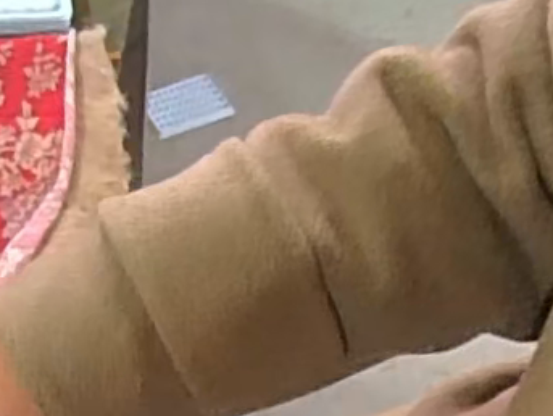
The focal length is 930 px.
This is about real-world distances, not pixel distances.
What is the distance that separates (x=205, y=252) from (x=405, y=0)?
137.2 cm

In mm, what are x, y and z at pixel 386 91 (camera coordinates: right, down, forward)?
(35, -38, 322)

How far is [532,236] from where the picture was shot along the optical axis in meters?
0.314

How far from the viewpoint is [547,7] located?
321mm

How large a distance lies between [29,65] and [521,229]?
23.3 centimetres

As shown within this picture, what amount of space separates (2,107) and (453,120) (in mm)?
205

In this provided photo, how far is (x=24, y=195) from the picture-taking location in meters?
0.387

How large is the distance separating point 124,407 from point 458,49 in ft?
0.569

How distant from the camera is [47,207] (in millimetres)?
380

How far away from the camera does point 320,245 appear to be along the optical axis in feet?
0.972

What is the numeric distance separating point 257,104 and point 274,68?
0.067 meters

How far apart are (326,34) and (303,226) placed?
52.31 inches

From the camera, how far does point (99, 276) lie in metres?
0.283

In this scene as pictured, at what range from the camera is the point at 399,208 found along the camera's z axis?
0.307m

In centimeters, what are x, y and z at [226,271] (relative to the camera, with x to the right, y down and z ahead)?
(-1.5, 1.9, 28.3)

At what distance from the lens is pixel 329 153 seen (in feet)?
1.027

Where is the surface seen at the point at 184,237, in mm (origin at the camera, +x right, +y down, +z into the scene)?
(-28, 9, 286)

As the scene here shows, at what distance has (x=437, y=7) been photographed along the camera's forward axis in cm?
160.9
